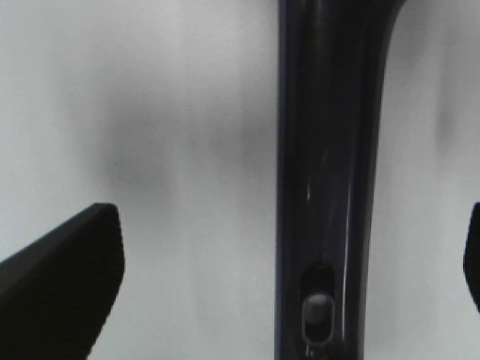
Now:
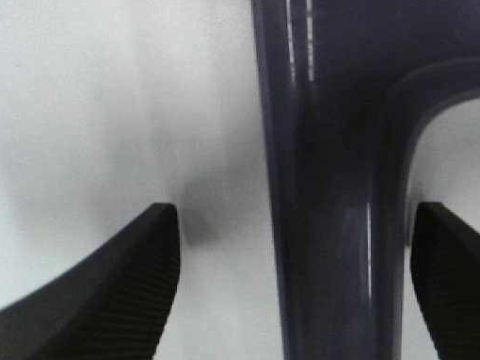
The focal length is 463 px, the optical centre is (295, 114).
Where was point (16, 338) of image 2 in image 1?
on the gripper
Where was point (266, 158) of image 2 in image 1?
[276, 47]
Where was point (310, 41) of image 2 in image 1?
out of view
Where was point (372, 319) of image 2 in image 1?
[353, 198]
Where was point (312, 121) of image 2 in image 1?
[318, 13]
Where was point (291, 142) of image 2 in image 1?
[298, 32]
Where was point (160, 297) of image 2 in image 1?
on the gripper
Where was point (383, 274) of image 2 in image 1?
[365, 158]
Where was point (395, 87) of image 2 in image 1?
out of view
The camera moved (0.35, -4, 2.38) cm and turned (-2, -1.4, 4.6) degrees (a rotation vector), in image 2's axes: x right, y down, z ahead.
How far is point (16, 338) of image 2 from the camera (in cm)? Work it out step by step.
Same point in image 1: it moves with the camera, so can't triangulate
Estimated depth ≈ 6.3 cm
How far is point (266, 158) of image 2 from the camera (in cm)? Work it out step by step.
Same point in image 1: (276, 47)
Lens distortion: small
Corrected for the turn = (276, 47) rotated by (2, 1.4, -4.6) degrees = (281, 32)
Parallax in y = 32 - 158 = -126 px
Pixels from centre = 32 - 114 = -82 px
Depth = (focal length × move down - pixels from centre × move ahead) / parallax = (463 × (-4) - (-82) × 2.38) / (-126) = (-1852 - (-195.16)) / (-126) = -1656.84 / (-126) = 13.1 cm
